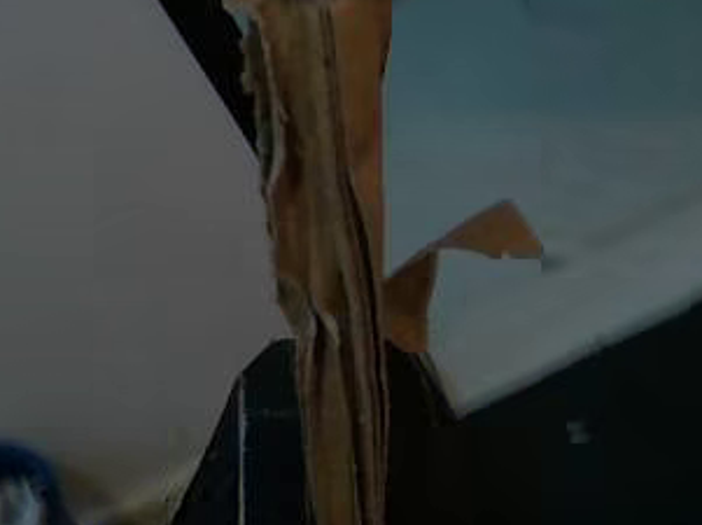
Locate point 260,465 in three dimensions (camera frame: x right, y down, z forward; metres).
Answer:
(-0.007, 0.016, 0.075)

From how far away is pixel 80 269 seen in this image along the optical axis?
0.90m

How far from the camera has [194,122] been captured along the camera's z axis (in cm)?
84.3

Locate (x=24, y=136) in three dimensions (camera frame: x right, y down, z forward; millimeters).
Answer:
(-291, -112, 818)

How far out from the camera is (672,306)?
966 millimetres

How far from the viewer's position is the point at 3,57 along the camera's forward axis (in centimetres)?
78.0

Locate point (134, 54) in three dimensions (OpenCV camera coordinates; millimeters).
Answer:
(-188, -180, 803)

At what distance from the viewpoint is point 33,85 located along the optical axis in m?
0.80

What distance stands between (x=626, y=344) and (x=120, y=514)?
0.57 meters

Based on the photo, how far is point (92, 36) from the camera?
31.00 inches

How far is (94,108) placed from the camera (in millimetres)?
819

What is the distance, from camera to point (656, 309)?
970 millimetres

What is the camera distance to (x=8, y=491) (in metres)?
0.90
